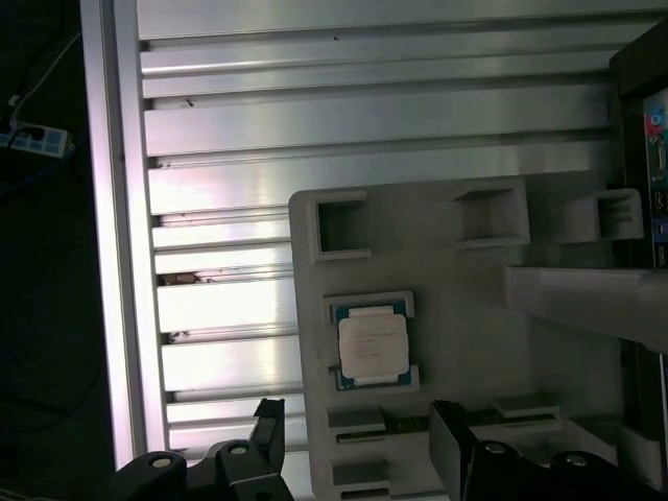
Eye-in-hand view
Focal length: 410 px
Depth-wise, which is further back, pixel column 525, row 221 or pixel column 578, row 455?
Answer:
Pixel column 525, row 221
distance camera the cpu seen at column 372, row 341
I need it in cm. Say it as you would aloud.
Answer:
Twenty-six centimetres
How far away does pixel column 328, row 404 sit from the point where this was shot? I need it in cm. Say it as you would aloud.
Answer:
Twenty-seven centimetres
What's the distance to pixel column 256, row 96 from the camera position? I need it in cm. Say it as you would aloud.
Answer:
Twenty-eight centimetres
